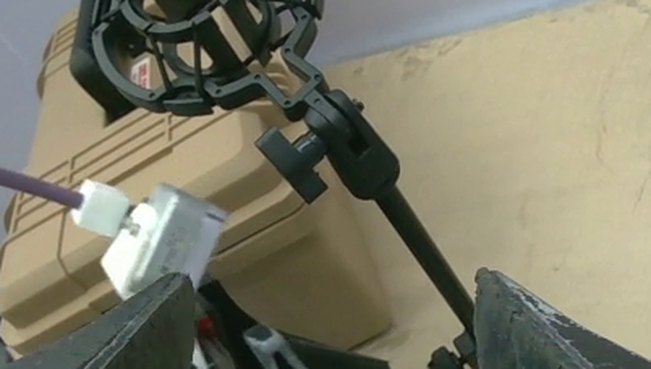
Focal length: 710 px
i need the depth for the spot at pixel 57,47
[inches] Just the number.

27.1

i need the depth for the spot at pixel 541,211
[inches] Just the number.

21.9

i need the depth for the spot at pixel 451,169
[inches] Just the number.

25.1

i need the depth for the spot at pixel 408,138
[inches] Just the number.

27.3

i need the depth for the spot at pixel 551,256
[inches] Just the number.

20.6

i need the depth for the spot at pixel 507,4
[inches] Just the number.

29.5

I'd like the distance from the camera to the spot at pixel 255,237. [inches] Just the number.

16.8

